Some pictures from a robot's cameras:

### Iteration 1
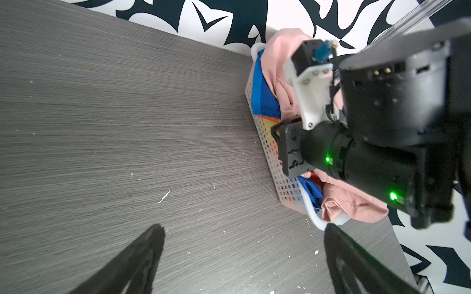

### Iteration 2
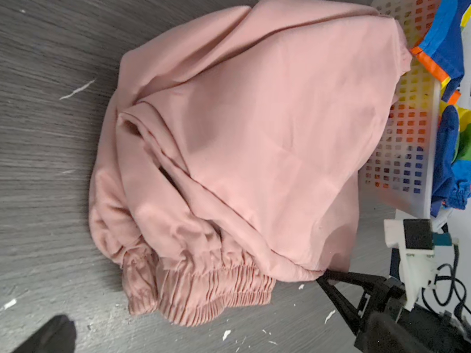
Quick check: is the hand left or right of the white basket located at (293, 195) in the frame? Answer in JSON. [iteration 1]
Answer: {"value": "left"}

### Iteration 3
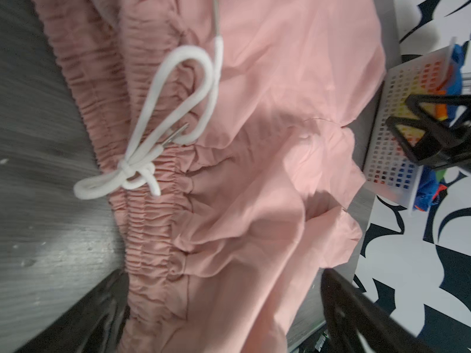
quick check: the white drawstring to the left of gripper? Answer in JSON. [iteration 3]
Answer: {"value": true}
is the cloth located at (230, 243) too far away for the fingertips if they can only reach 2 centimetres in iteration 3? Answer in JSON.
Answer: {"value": true}
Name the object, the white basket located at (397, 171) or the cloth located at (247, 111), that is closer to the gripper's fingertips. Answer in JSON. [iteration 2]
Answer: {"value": "cloth"}
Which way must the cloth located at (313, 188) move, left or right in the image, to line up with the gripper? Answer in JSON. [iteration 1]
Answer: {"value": "left"}
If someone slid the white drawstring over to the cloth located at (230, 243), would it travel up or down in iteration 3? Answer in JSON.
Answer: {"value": "down"}
